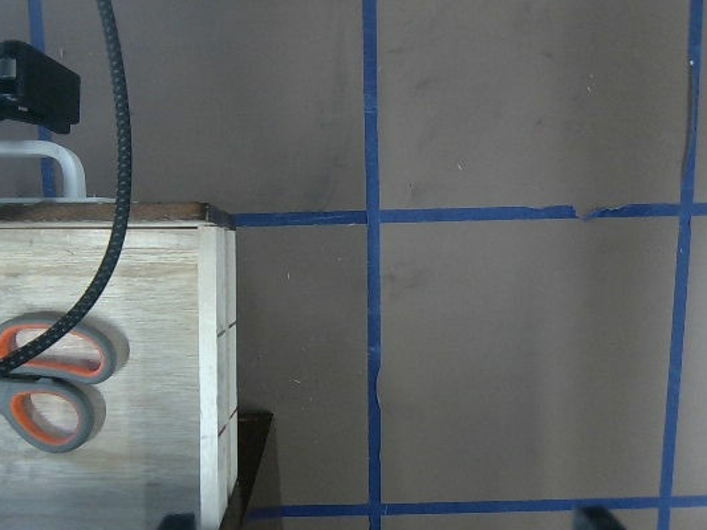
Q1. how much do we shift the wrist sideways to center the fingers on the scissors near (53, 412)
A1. Roughly 180 millimetres left for the scissors near (53, 412).

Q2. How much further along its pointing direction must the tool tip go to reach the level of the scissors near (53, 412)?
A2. The scissors near (53, 412): 199 millimetres.

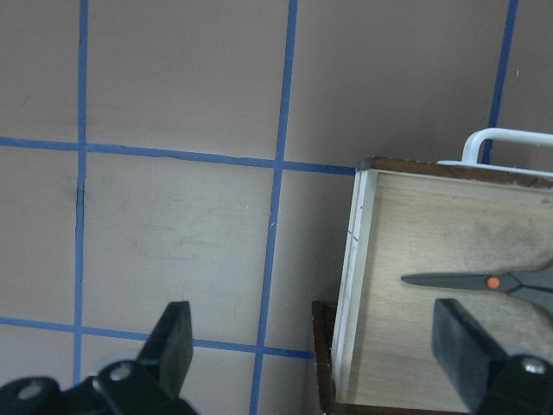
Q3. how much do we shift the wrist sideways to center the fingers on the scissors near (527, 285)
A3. Roughly 203 millimetres right for the scissors near (527, 285).

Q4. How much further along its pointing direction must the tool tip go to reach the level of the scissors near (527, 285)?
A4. The scissors near (527, 285): 196 millimetres.

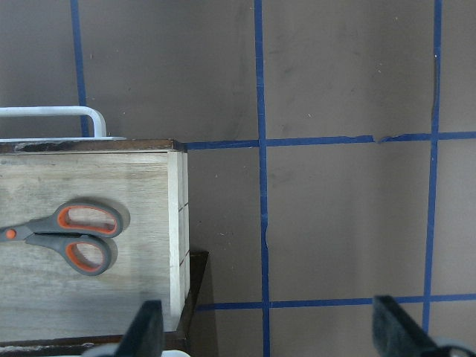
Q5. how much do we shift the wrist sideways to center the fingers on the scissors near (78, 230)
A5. Roughly 183 millimetres left for the scissors near (78, 230).

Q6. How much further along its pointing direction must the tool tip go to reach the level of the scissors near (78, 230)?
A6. The scissors near (78, 230): 199 millimetres.

